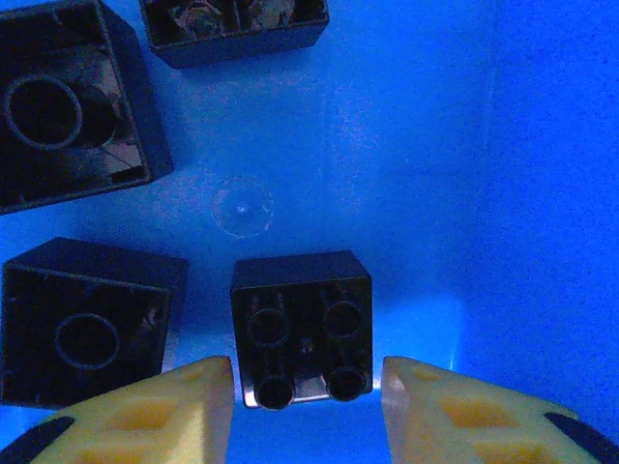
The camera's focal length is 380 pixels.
What's the grasp width for the black brick?
[A] 0.063m
[B] 0.032m
B
Looking at this photo, what's the depth of the black brick?
[A] 0.148m
[B] 0.088m
B
